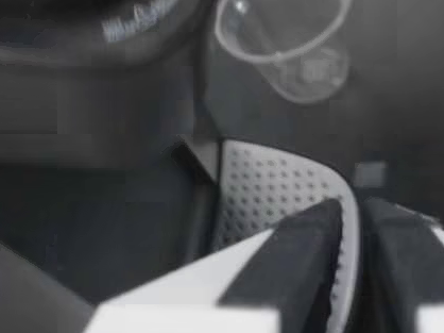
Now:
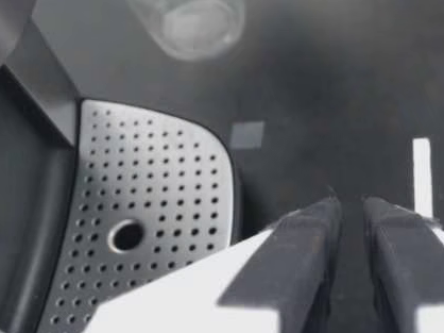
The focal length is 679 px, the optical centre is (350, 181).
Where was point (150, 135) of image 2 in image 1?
[282, 174]
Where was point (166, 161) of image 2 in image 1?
[296, 198]
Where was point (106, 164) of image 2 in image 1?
[244, 200]
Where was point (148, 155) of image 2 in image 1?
[280, 193]
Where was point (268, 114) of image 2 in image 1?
[388, 155]
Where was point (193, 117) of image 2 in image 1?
[321, 158]
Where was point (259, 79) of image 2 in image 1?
[382, 121]
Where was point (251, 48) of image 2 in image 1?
[374, 91]
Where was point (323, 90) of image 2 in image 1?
[442, 134]
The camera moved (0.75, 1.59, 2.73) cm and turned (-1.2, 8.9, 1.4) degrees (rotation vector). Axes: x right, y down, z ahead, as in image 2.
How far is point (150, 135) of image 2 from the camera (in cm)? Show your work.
Match in image 1: (282, 174)
Lens distortion: small
Without the rotation = (282, 174) rotated by (1.2, -8.9, -1.4) degrees = (173, 162)
Parallax in y = 162 - 135 = 27 px
Pixels from centre = 162 - 181 = -19 px
Depth = (focal length * move down - pixels from centre * move ahead) / parallax = (679 * 1.59 - (-19) * 2.73) / 27 = (1079.61 - (-51.87)) / 27 = 1131.48 / 27 = 41.9 cm
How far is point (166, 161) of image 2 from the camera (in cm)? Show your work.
Match in image 1: (296, 198)
Lens distortion: small
Without the rotation = (296, 198) rotated by (1.2, -8.9, -1.4) degrees = (188, 187)
Parallax in y = 187 - 161 = 26 px
Pixels from centre = 187 - 181 = 6 px
Depth = (focal length * move down - pixels from centre * move ahead) / parallax = (679 * 1.59 - 6 * 2.73) / 26 = (1079.61 - 16.38) / 26 = 1063.23 / 26 = 40.9 cm
